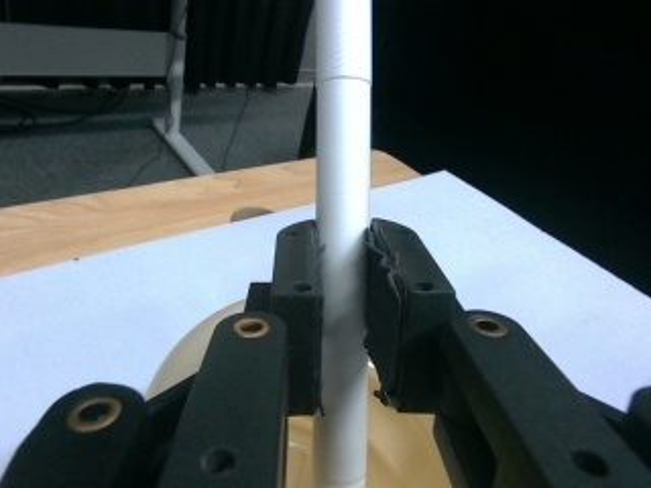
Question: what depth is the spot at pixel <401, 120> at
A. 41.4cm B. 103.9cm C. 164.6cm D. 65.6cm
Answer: B.

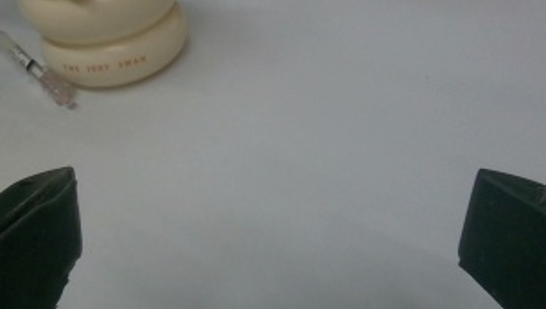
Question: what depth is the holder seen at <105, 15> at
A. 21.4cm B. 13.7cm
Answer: A.

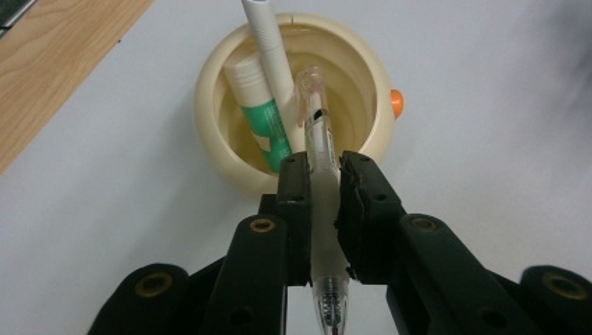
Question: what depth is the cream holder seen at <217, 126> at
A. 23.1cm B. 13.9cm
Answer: B.

